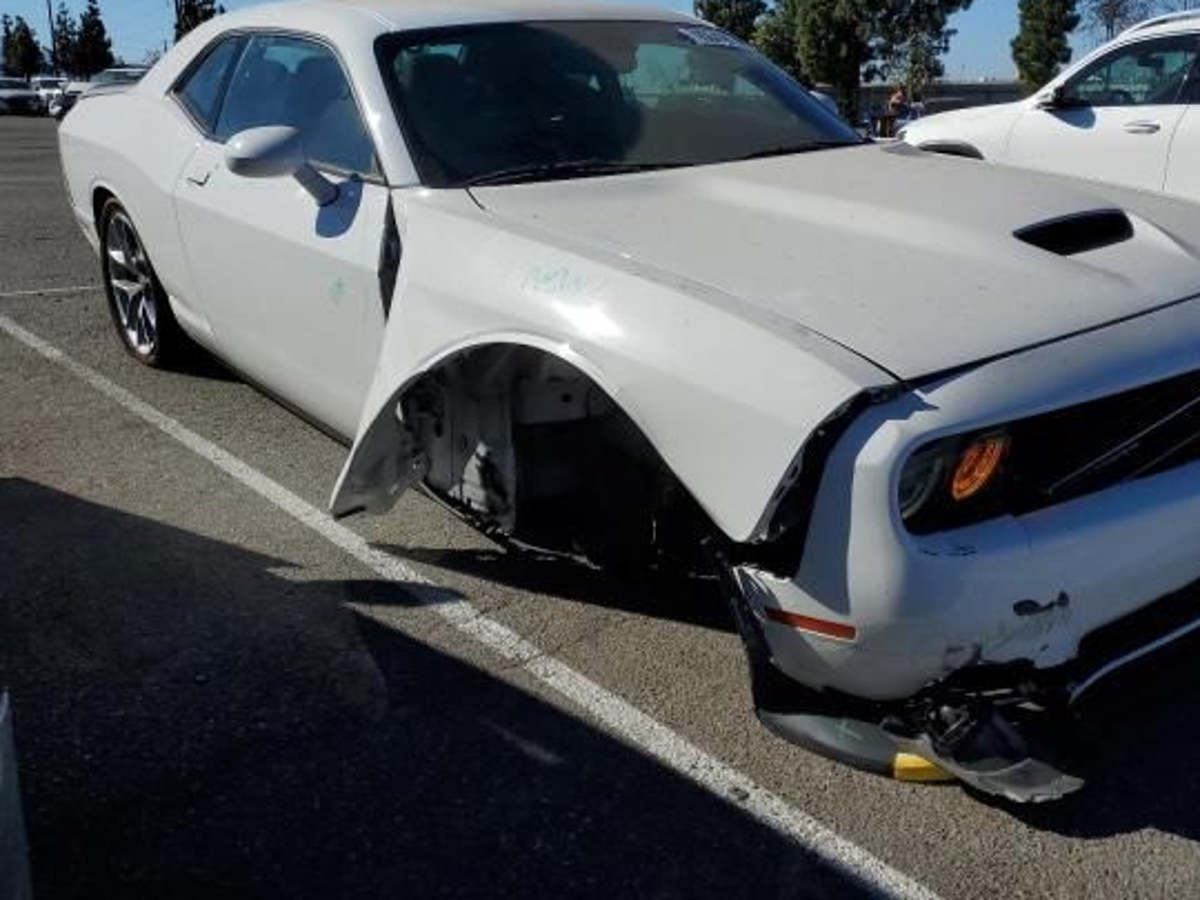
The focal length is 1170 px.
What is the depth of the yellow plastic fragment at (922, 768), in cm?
221.4
